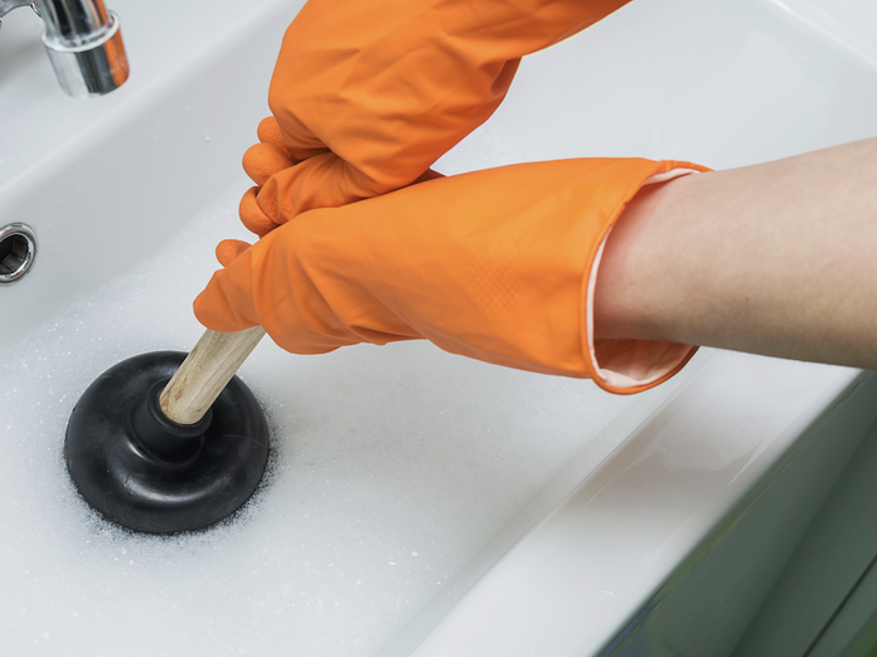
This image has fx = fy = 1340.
Input: For a 30 cm opening, is the black rubber plunger cup near (170, 437) narrow enough? True or false?
Output: True
Input: Which has the lower depth value, the wooden plunger handle near (207, 374) or the orange rubber glove near (455, 271)?
Output: orange rubber glove
Input: gripper aperture needed for the wooden plunger handle near (207, 374) (cm)? Roughly is fine. Just the number.
Output: 3
